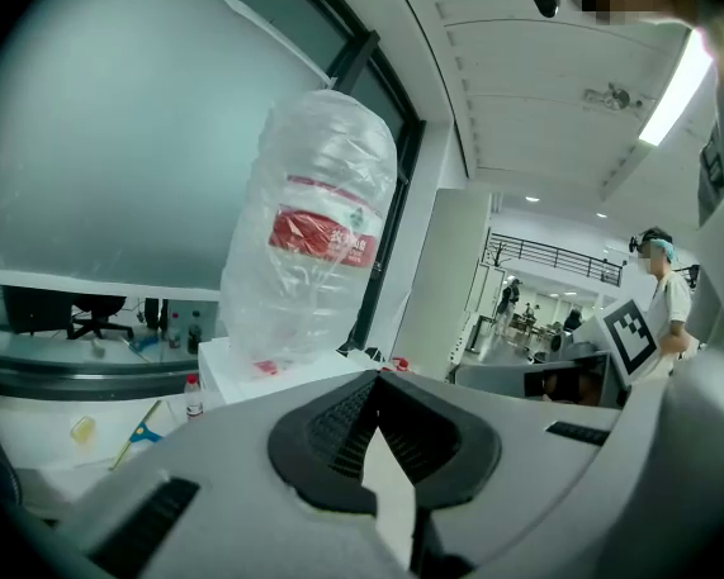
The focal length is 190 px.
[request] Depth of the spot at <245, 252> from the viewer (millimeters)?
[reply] About 240 millimeters.
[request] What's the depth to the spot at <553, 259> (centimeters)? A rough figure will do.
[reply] About 404 centimeters.
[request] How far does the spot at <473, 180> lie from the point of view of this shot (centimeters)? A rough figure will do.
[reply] About 223 centimeters.
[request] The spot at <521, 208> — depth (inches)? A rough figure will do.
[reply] About 162 inches.
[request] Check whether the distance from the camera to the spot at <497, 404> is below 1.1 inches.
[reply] No.
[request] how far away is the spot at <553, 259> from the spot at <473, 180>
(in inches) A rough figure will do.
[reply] About 176 inches.
